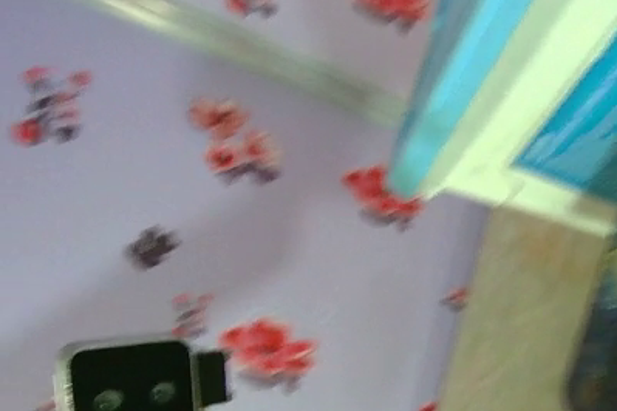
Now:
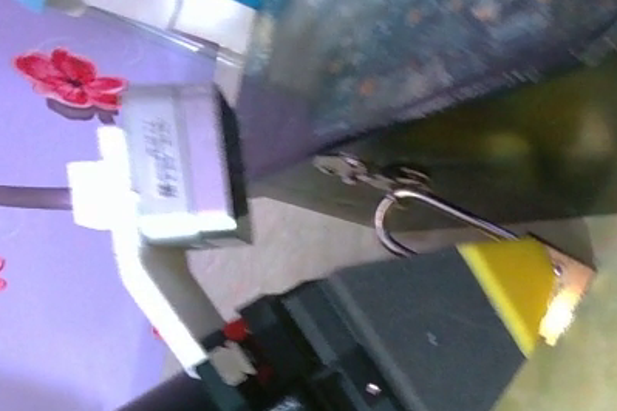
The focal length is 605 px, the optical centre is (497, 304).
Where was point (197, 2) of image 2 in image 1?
[533, 191]
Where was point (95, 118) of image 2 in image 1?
[394, 223]
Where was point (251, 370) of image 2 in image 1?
moved
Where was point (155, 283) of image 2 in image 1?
moved
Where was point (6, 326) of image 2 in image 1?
[309, 401]
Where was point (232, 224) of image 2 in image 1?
moved
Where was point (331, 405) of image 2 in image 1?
out of view
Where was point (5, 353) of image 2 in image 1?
out of view
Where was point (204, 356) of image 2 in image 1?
moved
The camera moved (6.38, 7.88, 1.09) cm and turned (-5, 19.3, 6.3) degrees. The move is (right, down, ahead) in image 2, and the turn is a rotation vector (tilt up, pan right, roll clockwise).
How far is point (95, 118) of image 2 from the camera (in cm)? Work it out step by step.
Match in image 1: (394, 223)
Lens distortion: too large to triangulate
Estimated depth ~ 75.7 cm
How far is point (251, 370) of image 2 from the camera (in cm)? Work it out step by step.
Match in image 1: it moved, so can't triangulate
Estimated depth ~ 15.1 cm
